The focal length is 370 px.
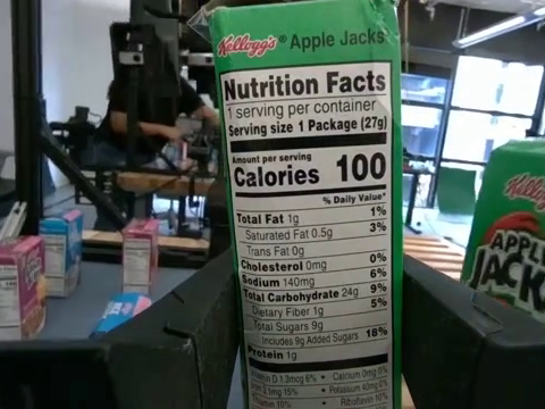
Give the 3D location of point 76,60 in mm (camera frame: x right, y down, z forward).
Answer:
(-1676, -1231, 3189)

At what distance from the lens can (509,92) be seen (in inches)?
166.18

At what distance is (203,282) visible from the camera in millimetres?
81

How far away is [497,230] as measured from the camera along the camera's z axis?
0.151m

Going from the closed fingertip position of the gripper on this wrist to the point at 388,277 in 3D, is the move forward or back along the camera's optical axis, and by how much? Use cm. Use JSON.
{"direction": "back", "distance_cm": 2.6}

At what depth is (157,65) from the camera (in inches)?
11.82

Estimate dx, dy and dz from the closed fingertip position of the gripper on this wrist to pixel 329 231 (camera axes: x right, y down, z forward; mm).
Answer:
(-2, -12, -28)

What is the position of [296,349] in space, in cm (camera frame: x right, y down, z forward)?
(0.6, 3.3, 8.5)

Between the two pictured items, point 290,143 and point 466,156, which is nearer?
point 290,143

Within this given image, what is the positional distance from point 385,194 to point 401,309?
0.095ft

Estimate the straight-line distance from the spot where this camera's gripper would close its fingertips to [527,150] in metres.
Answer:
0.099

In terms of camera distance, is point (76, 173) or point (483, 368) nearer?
point (483, 368)

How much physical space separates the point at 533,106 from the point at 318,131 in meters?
5.252

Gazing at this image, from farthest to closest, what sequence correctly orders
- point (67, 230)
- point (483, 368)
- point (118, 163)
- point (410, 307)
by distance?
point (118, 163)
point (67, 230)
point (410, 307)
point (483, 368)

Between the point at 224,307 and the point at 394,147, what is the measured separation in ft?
0.158

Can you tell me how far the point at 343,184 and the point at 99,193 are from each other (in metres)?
0.716

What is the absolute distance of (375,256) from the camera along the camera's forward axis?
0.082 metres

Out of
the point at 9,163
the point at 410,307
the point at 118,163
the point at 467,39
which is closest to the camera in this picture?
the point at 410,307

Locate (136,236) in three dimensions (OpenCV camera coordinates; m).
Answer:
(-0.197, 0.047, 0.543)

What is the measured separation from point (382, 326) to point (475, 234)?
0.105m

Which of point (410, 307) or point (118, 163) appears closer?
point (410, 307)

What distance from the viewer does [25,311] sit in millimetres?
438

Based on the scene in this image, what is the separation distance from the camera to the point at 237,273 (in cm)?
8.6

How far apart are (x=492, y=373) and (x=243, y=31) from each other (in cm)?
7.7

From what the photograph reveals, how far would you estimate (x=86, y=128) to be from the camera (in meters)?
1.836

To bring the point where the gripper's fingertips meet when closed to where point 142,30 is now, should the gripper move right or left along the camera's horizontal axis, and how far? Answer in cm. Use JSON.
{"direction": "left", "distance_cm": 12.1}

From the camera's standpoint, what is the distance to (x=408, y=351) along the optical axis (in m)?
0.087
